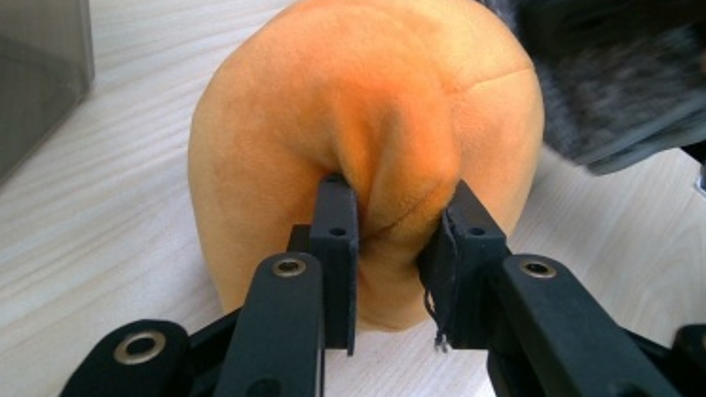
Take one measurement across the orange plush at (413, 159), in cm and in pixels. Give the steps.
Actual size ~ 9.3 cm
Endpoints: (193, 129), (533, 176)
Size in pixels = sqrt((533 - 193)**2 + (176 - 129)**2) = 343 px
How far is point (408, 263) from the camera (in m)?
0.096
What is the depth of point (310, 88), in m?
0.089
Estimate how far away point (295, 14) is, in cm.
9.5
